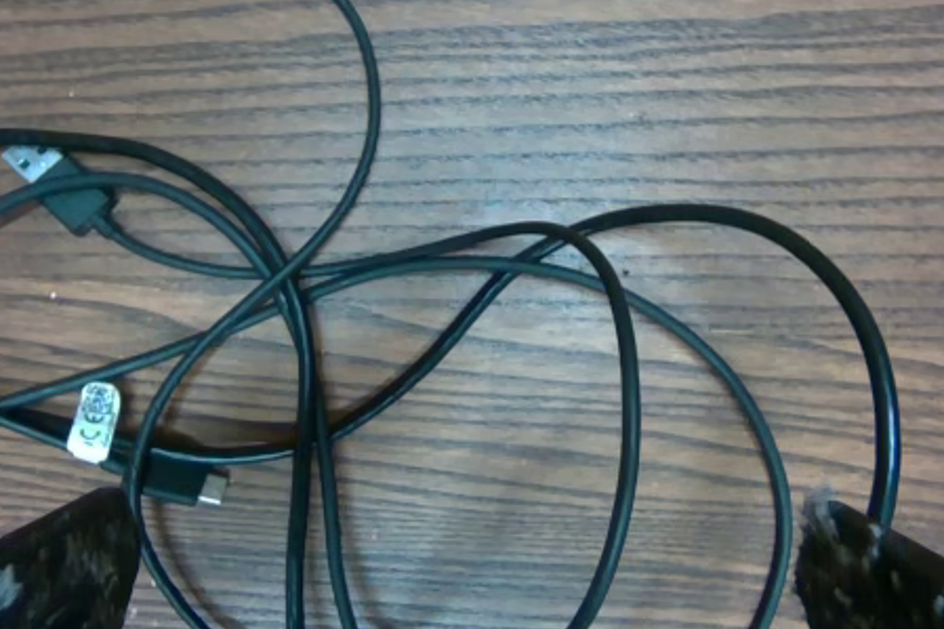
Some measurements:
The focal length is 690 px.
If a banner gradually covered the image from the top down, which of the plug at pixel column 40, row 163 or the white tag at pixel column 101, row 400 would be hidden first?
the plug
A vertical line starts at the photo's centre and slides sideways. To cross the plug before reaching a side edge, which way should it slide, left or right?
left
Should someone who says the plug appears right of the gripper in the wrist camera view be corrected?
yes
